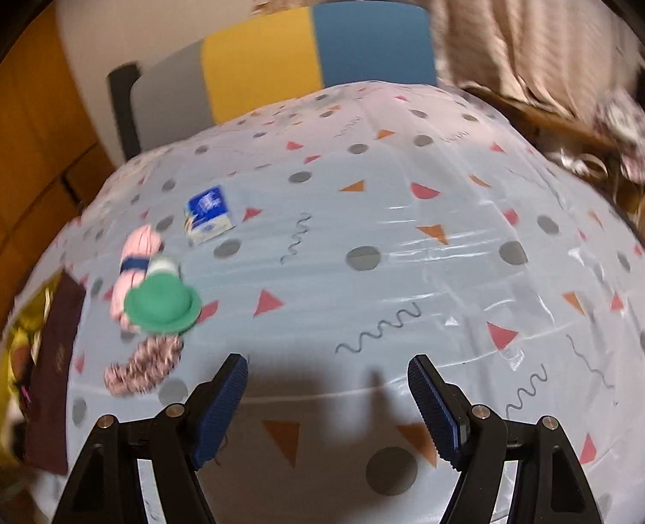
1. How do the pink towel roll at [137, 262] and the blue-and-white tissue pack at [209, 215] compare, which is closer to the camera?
the pink towel roll
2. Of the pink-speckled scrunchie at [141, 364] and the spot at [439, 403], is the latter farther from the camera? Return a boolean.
false
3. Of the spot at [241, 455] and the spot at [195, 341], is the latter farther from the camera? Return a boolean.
true
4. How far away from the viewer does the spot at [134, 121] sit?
roughly 29.5 in
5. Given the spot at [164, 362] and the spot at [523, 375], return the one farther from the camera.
the spot at [164, 362]
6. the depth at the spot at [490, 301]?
roughly 6.8 in
